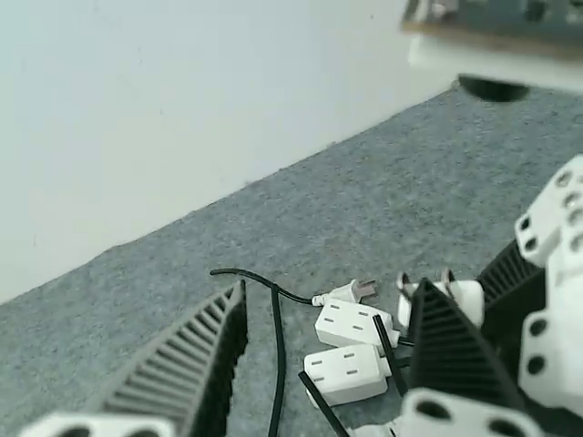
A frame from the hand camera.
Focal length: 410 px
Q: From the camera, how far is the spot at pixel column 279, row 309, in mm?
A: approx. 335 millimetres
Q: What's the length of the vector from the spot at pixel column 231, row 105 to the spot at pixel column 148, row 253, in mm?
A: approx. 192 millimetres
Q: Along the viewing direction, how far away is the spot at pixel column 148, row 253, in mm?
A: approx. 468 millimetres
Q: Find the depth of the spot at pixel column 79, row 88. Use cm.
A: approx. 39.6 centimetres
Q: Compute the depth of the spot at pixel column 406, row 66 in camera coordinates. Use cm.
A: approx. 50.0 centimetres
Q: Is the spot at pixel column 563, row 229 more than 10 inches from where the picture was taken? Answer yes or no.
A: no
